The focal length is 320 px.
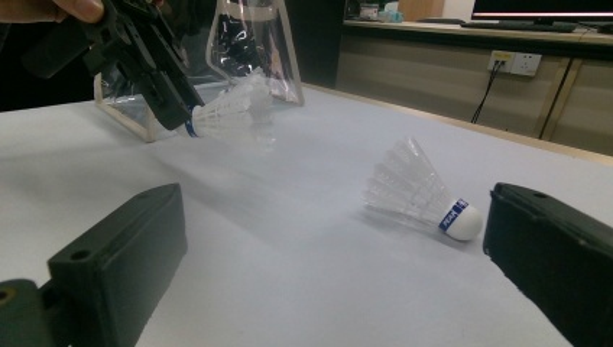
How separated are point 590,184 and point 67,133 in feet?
1.879

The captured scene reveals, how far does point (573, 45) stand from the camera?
107.3 cm

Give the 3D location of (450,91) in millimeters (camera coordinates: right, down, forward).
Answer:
(638, -359, 1383)

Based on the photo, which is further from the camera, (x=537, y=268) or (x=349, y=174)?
(x=349, y=174)

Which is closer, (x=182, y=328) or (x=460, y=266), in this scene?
(x=182, y=328)

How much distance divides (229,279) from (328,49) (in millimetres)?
1122

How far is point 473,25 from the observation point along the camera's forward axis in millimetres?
1325

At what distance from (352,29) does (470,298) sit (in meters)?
1.656

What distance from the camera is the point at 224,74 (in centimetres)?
43.1

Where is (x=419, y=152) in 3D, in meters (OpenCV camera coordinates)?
(0.088, -0.016, 0.242)

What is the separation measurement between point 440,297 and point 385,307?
3.4cm

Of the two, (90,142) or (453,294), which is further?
(90,142)

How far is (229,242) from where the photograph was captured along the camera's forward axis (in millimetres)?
217

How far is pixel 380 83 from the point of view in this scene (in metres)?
1.595

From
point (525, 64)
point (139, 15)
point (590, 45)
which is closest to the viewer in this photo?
point (139, 15)

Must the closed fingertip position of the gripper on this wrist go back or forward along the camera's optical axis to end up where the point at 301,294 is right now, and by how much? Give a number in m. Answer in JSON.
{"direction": "forward", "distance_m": 0.066}

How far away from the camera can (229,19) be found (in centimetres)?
40.8

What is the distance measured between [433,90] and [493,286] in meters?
1.404

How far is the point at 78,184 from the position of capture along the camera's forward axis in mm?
279

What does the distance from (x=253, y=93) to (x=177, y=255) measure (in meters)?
0.181

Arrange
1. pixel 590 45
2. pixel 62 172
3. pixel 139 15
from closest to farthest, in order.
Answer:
pixel 139 15 < pixel 62 172 < pixel 590 45

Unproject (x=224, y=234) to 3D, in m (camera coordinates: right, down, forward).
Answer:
(-0.058, 0.044, 0.223)

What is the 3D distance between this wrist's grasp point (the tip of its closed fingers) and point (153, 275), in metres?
0.065

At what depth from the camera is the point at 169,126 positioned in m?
0.242

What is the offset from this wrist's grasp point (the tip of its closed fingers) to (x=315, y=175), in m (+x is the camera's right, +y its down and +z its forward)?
(0.001, -0.004, 0.191)

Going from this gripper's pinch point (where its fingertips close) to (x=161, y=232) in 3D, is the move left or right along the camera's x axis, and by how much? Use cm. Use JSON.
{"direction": "left", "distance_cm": 3.9}

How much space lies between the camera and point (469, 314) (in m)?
0.169
